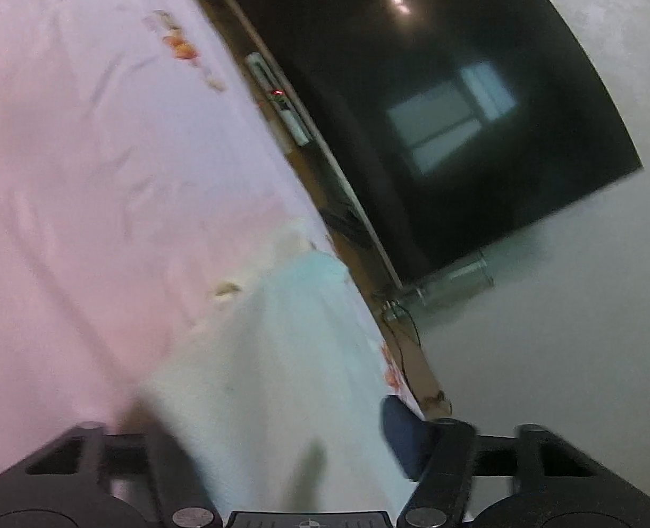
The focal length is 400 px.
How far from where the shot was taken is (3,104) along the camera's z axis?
9.4cm

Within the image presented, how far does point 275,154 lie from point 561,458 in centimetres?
34.9

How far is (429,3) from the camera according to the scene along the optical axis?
0.760 m

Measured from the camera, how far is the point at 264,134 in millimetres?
373

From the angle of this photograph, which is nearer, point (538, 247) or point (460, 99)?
point (460, 99)

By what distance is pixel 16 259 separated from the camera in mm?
83

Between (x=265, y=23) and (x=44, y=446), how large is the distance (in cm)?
100.6

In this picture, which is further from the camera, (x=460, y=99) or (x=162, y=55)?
(x=460, y=99)

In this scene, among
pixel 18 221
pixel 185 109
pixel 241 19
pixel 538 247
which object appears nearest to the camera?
pixel 18 221

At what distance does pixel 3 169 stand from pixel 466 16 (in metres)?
0.955

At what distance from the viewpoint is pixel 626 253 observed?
97.7 cm

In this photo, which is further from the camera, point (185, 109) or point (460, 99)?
point (460, 99)

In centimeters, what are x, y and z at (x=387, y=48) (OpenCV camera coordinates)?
(14.2, -49.2, 80.2)

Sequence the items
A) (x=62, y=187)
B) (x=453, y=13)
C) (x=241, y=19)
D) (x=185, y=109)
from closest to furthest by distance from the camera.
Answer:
(x=62, y=187)
(x=185, y=109)
(x=453, y=13)
(x=241, y=19)

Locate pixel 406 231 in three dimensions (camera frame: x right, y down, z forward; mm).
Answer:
(179, -73, 860)

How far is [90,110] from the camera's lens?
14.0cm

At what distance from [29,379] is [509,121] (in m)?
0.913

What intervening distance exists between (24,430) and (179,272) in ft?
0.308

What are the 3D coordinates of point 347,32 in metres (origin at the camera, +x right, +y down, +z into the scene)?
(0.055, -0.541, 0.812)

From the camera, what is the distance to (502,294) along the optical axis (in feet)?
3.533

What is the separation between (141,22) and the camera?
8.94 inches

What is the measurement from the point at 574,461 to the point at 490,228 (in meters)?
0.815

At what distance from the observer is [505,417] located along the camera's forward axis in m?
1.120
